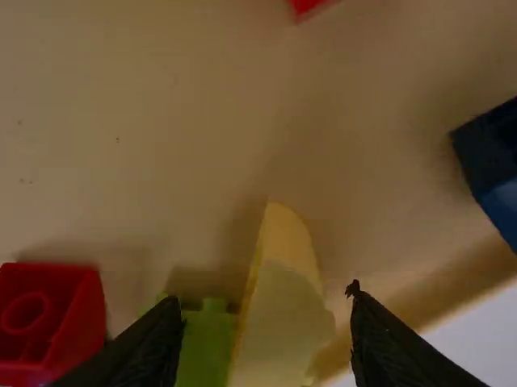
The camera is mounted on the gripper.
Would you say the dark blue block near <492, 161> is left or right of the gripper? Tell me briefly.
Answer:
Right!
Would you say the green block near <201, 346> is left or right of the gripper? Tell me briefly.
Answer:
Left!
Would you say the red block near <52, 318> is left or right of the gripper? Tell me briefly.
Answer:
Left!
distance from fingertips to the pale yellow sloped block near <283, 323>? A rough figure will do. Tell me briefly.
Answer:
About 18 millimetres straight-line.
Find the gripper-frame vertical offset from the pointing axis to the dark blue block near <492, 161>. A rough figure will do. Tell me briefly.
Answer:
Nudge it 49 millimetres up.
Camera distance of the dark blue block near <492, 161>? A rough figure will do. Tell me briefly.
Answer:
That's 69 millimetres.
